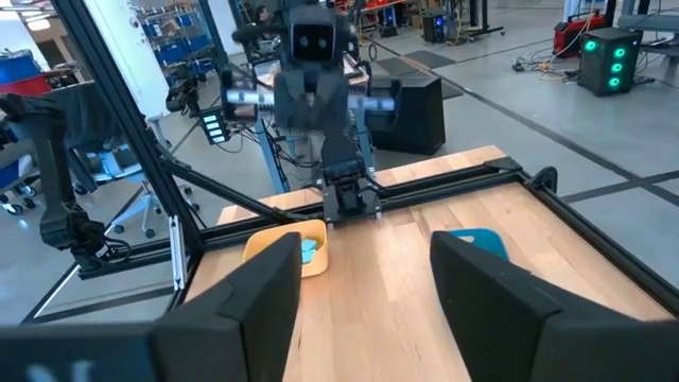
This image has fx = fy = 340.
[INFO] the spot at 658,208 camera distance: 1.7 metres
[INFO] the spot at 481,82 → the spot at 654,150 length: 2.2 metres
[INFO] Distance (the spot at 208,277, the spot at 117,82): 0.4 metres
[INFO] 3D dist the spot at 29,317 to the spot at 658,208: 3.5 metres
